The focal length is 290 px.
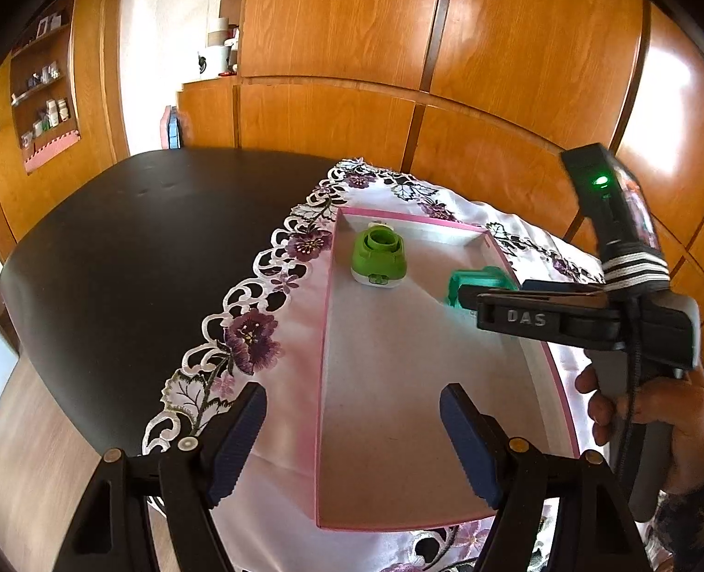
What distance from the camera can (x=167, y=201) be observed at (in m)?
0.369

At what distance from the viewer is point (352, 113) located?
469 mm

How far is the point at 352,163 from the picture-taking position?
1.589 ft

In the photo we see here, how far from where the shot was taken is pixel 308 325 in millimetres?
229

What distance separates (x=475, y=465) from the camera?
6.9cm

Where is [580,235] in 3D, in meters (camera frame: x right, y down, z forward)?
(0.494, -0.123, 0.463)

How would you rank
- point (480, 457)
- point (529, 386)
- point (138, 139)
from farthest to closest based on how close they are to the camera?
point (138, 139)
point (529, 386)
point (480, 457)

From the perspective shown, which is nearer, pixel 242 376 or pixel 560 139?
pixel 242 376

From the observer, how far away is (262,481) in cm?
13.8

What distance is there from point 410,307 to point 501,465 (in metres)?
0.195

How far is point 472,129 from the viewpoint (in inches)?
16.72

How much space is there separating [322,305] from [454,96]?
0.433 m

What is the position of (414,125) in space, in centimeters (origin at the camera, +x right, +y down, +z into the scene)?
(11.4, -29.7, 45.4)

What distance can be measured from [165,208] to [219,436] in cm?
40.3

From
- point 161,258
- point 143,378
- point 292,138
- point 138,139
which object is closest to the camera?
point 143,378

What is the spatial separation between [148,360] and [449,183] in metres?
0.548

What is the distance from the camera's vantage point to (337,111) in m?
0.473

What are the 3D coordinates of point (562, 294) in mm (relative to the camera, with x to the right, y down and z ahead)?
(115, 2, 124)

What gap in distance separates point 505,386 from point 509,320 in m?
0.107

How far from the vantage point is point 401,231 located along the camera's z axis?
1.069 feet

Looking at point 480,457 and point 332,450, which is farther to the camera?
point 332,450

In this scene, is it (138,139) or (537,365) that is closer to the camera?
(537,365)

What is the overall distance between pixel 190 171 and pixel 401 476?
571 millimetres
